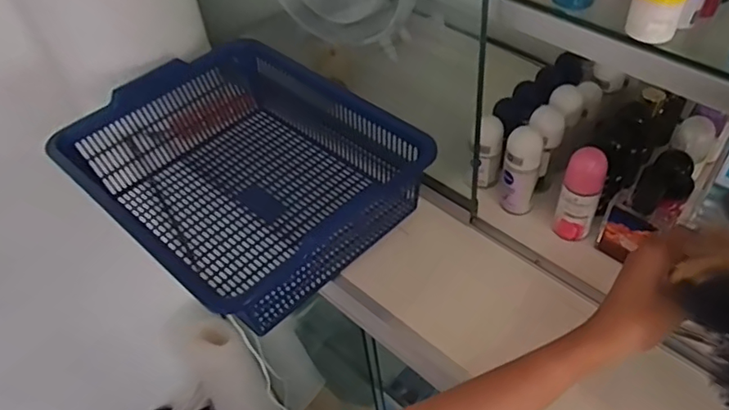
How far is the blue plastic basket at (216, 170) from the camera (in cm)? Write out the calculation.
Endpoints: (137, 77), (341, 273)
Real span ≈ 31.3 cm
Span in pixels = √((341 - 137)² + (273 - 77)²) = 283 px
Focal length ≈ 540 px
Depth = focal length × real span / span in pixels = 540 × 31.3 / 283 = 59.7 cm
